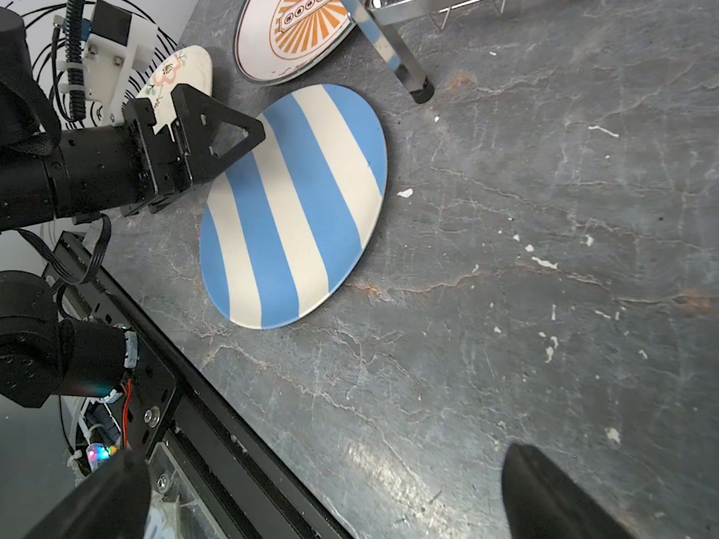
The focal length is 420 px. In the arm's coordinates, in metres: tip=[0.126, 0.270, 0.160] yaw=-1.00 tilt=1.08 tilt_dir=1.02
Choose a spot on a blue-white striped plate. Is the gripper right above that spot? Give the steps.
Blue-white striped plate: pixel (296, 205)
Going straight down, the gripper lands at: (520, 455)
Offset right in the picture: about -0.140 m
Offset up in the picture: about 0.172 m
Picture right, in the arm's axes = (cos(yaw), sin(yaw)) = (cos(-1.00), sin(-1.00)) = (0.540, -0.841)
Picture up, in the arm's axes = (-sin(yaw), cos(yaw)) = (0.841, 0.540)
Move = offset right * picture right + offset up * picture up = -0.140 * (0.540, -0.841) + 0.172 * (0.841, 0.540) = (0.069, 0.211) m
New position = tip + move = (0.126, 0.270) + (0.069, 0.211) = (0.195, 0.481) m
Distance to move = sqrt(0.069^2 + 0.211^2) = 0.222 m
Lined up (within 0.02 m)? 0.222 >= 0.02, so no
